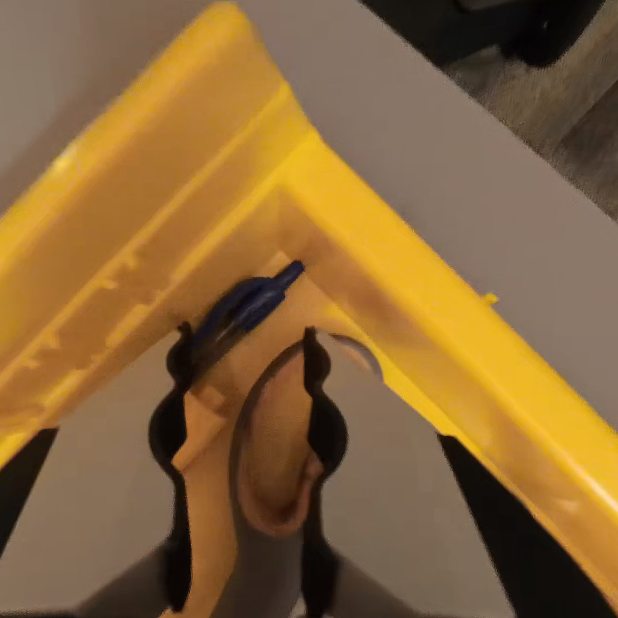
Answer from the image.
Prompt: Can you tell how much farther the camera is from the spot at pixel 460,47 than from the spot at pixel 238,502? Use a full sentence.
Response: From the viewpoint, the spot at pixel 460,47 is farther than the spot at pixel 238,502 by approximately 549 mm.

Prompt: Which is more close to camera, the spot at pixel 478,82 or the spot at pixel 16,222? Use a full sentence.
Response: The nearer to the camera, of the spot at pixel 478,82 and the spot at pixel 16,222, is the spot at pixel 16,222.

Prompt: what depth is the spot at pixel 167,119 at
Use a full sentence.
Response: The range from the camera to the spot at pixel 167,119 is 83 mm.

